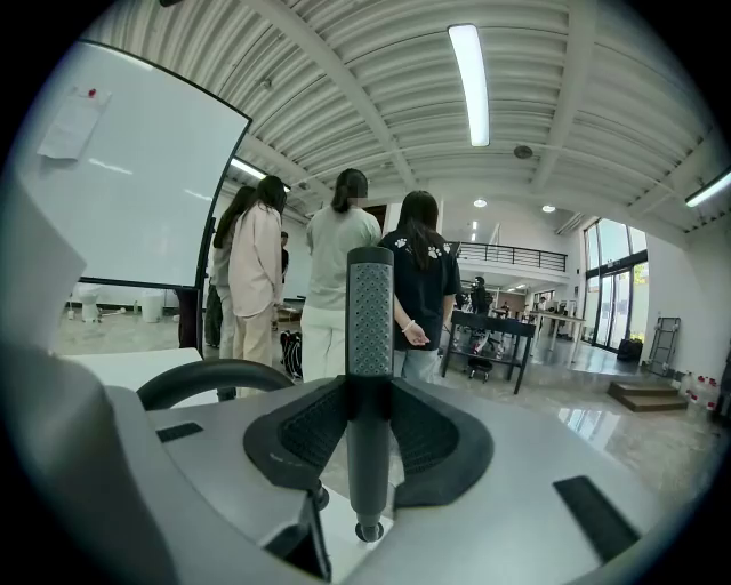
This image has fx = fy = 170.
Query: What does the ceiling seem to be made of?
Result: It looks like ridged metal sheeting painted white.
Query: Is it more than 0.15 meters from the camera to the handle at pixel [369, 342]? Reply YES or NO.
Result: NO
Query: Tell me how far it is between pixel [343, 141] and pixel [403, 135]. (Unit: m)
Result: 0.80 meters
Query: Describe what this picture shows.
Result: A wide fisheye view from a gripper shows several people standing with their backs turned in a large, bright indoor space with a whiteboard on the left and tall windows on the right.
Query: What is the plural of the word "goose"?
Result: Geese
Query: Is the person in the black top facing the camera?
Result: No, their back is turned.
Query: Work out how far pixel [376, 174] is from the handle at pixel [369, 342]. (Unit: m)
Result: 3.15 meters
